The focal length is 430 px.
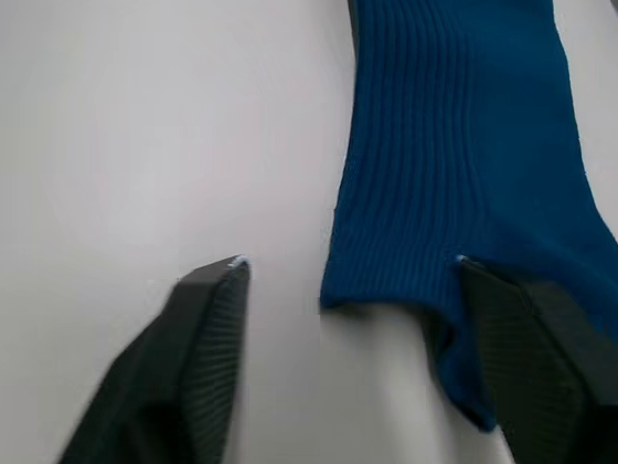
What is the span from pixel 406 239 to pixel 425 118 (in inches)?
1.52

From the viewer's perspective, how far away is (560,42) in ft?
0.495

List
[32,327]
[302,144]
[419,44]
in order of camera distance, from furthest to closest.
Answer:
[419,44] → [302,144] → [32,327]

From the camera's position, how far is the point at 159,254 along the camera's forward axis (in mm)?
95

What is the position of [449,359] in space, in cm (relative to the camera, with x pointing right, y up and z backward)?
(3.4, -3.0, -10.2)

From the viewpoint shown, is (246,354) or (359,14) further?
(359,14)

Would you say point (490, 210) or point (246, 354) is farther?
point (490, 210)

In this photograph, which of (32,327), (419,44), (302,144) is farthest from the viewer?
(419,44)

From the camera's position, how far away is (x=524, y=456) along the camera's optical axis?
0.073 m

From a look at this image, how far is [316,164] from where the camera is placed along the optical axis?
0.109m

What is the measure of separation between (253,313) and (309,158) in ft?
0.133

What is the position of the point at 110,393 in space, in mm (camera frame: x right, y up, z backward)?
(-28, -23, -62)

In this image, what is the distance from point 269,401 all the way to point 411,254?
48 mm

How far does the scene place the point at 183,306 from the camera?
0.076 m

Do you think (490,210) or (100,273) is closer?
(100,273)

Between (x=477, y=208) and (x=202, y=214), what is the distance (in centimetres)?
7.1

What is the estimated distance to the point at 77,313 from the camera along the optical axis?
8.8 centimetres

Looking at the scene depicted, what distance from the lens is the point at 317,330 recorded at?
0.324 feet

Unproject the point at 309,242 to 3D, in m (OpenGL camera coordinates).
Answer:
(0.000, -0.003, -0.104)

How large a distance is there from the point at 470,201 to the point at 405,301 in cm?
3.4

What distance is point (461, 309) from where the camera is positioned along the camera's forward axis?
4.09 inches

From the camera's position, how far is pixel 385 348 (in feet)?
0.333

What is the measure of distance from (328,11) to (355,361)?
3.91 inches
